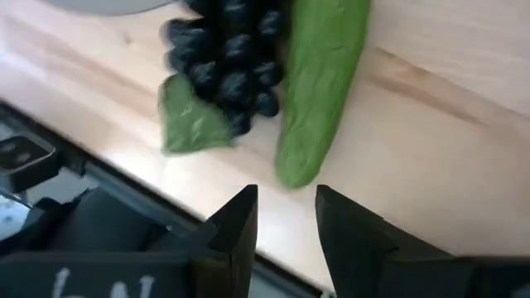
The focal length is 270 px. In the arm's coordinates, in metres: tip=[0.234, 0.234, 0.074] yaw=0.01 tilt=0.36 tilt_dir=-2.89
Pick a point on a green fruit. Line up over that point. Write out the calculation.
Green fruit: at (195, 128)
Going straight down, the gripper lands at: (313, 145)
Gap right in the picture ≈ -0.063 m
Gap up in the picture ≈ 0.009 m
Picture right, in the arm's axes = (cos(yaw), sin(yaw)) = (cos(0.01), sin(0.01)) = (1.000, 0.010)
Picture up, in the arm's axes = (-sin(yaw), cos(yaw)) = (-0.010, 1.000)
Move = gap right × picture right + gap up × picture up = -0.063 × (1.000, 0.010) + 0.009 × (-0.010, 1.000) = (-0.063, 0.008) m
Target = tip + move = (0.234, 0.234) + (-0.063, 0.008) = (0.171, 0.242) m
Distance to move = √((-0.063)² + 0.008²) = 0.064 m
Lined up before the move (within 0.02 m)? 0.064 ≥ 0.02, so no
